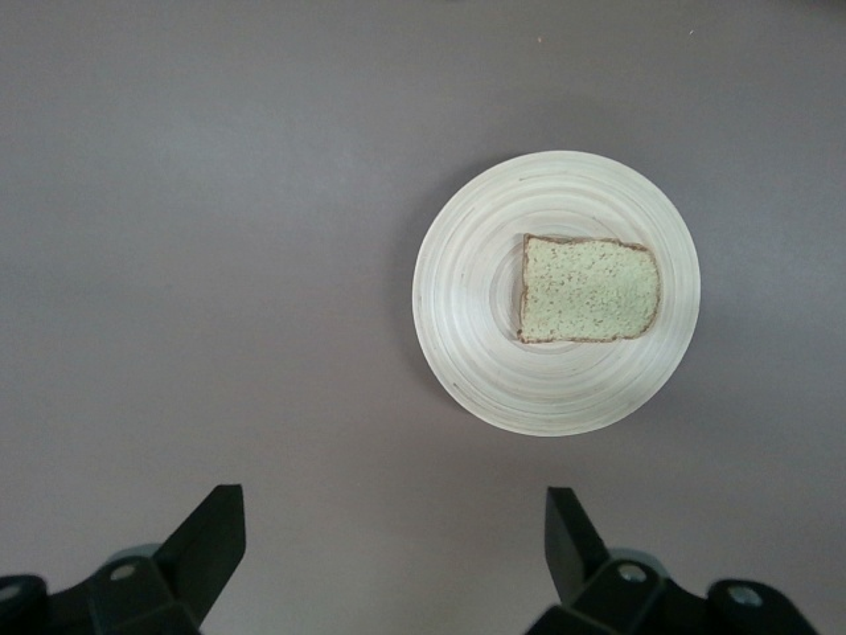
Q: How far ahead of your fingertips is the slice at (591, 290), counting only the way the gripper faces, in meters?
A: 0.386
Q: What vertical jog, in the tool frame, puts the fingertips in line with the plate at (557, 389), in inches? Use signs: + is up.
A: -1.9
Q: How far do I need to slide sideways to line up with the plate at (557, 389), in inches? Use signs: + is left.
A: -6.1
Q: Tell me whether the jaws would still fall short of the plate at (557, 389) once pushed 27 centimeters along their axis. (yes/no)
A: yes
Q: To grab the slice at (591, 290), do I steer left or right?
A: right
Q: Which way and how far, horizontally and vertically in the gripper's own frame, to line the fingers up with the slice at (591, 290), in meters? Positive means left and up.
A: -0.184, 0.064
